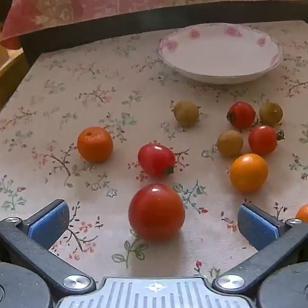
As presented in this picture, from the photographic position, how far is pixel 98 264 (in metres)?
0.188

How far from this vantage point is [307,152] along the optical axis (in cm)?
23.6

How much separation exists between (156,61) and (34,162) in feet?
0.796

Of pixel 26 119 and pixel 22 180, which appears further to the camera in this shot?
pixel 26 119

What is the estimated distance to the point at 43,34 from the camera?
0.461 m

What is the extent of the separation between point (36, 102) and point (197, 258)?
0.310 m

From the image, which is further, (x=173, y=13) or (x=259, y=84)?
(x=173, y=13)

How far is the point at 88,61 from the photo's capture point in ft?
1.404

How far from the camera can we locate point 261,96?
1.008 ft

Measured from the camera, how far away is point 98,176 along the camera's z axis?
0.250 meters

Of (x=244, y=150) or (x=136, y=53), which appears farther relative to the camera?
(x=136, y=53)

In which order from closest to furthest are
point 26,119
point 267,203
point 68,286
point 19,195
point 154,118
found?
point 68,286 → point 267,203 → point 19,195 → point 154,118 → point 26,119

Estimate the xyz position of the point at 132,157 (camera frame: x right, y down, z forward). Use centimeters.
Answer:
(-2.2, 0.4, 26.4)

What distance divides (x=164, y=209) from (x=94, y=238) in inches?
2.72

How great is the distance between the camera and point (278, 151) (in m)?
0.243

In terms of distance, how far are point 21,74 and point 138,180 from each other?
986 mm

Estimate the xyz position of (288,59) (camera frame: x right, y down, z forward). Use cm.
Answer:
(21.4, -14.9, 36.0)

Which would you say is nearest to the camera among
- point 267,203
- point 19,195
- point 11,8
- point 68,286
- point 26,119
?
point 68,286

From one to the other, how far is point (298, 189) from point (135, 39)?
0.394m

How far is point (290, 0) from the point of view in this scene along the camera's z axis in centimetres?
40.9

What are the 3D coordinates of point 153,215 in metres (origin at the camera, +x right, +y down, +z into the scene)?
(0.000, 0.042, 0.177)

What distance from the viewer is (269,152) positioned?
24.4 centimetres

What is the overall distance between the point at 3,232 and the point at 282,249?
9.7cm
